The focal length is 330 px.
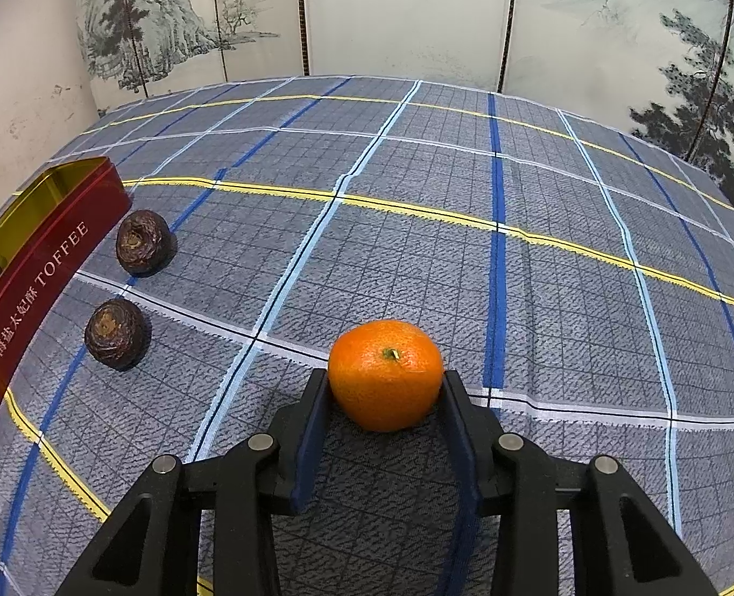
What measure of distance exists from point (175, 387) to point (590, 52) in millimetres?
853

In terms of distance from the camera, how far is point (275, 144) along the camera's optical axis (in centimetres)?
27.1

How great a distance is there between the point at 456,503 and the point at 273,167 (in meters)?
0.251

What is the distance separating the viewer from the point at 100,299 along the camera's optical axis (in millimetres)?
160

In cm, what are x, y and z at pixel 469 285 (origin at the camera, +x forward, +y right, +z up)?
(15.9, 5.1, 0.6)

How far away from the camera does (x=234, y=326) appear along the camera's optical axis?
148mm

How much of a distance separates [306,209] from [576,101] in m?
0.723

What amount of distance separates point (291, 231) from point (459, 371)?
0.123 m

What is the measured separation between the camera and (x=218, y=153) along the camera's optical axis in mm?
269

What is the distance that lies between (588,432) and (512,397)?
0.039 m

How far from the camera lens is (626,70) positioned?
1.346 ft

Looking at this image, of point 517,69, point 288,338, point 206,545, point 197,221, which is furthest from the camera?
point 517,69

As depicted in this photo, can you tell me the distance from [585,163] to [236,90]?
1.677 ft

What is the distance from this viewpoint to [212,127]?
322mm

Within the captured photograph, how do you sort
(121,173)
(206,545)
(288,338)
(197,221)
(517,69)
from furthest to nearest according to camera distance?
1. (517,69)
2. (121,173)
3. (197,221)
4. (288,338)
5. (206,545)

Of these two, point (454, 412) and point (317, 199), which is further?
point (317, 199)

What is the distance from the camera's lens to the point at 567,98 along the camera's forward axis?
0.547m

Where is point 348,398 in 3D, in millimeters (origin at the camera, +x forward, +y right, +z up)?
(103, -6, -32)

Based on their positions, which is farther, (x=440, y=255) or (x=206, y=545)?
(x=440, y=255)

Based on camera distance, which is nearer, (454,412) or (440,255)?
(454,412)

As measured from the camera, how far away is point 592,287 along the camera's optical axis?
0.511 ft

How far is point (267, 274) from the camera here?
0.168 meters

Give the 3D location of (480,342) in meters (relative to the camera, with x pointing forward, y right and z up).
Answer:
(0.138, 0.050, -0.020)
